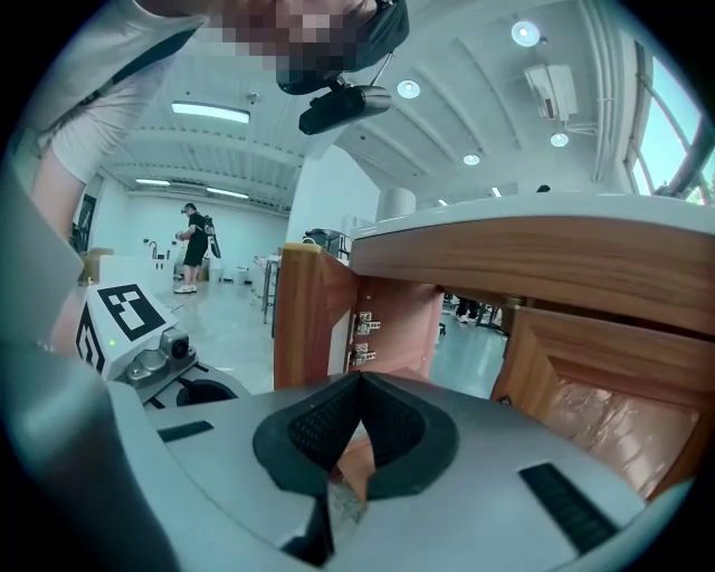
The distance from the camera to the point at 495,174 comes out to four hundred seventy-nine centimetres.
In the real scene, the point at 495,186 and the point at 429,162 are separated by three hundred fifteen centimetres, point to point.
Straight-line distance, the point at 430,351 to the point at 413,272: forty-seven centimetres.
From the viewpoint of this photo, the point at 373,275 is thirty centimetres away.
Along the camera's viewing axis, the point at 495,186 is four hundred ninety centimetres out.
Relative to the camera, the point at 413,272 sits at a depth of twenty-three centimetres.
Between the point at 429,162 and the point at 430,351, the greater distance from the camera belongs to the point at 429,162.
From the lens, the point at 320,177 is about three hundred thirty-nine centimetres away.
